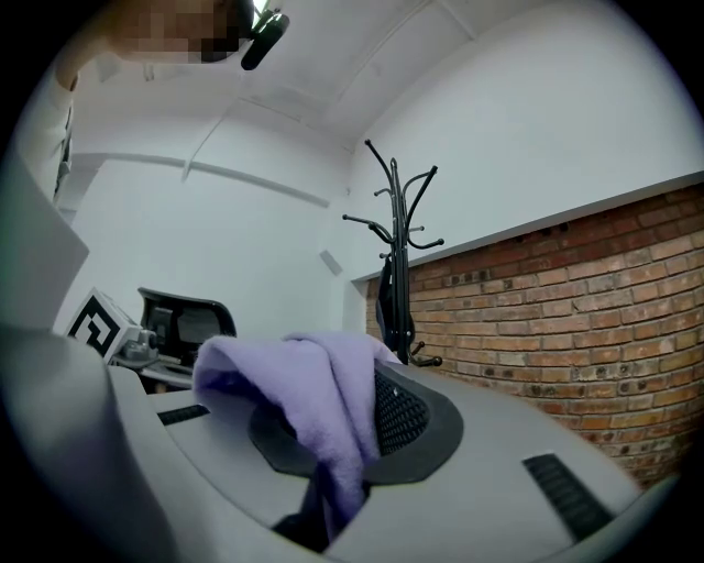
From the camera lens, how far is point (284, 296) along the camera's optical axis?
1102mm

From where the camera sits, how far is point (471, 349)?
596 millimetres

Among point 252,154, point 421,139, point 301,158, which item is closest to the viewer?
point 421,139

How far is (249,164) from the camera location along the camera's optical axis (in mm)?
1045

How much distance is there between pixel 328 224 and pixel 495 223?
3.867 feet

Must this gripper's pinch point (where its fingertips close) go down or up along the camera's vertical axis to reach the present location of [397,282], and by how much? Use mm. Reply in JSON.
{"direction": "up", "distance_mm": 47}

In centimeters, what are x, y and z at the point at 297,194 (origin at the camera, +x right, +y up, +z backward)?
(-49.9, 72.9, -127.1)

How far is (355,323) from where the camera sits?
1.227 meters

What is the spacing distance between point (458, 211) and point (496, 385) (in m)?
0.719

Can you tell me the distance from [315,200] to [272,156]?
22.24 inches

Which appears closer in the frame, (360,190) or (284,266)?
(284,266)

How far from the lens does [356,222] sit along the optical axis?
127.6cm

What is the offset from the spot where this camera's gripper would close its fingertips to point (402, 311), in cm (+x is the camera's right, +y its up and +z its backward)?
(13.1, -3.3, -33.1)

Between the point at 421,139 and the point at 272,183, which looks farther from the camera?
the point at 272,183

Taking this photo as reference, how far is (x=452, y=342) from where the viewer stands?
26.64 inches

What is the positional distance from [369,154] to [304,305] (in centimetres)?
146.8

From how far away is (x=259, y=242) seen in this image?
1.070 m

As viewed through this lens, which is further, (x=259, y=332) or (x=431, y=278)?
(x=259, y=332)

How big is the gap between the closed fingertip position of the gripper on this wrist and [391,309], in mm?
380

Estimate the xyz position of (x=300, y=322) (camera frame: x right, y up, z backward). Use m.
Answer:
(-0.394, -0.304, -1.125)

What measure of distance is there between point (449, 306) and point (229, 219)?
58.20 inches

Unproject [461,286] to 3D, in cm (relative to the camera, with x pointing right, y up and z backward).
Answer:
(48.3, -3.0, -69.0)

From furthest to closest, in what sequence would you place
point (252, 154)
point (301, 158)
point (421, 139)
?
point (301, 158) > point (252, 154) > point (421, 139)

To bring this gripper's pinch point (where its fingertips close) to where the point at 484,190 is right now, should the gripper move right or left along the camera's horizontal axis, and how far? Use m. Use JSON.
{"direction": "right", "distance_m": 0.496}

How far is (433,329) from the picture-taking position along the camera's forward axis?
77.4 centimetres

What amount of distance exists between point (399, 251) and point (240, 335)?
1.057 metres

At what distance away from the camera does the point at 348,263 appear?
1272 millimetres
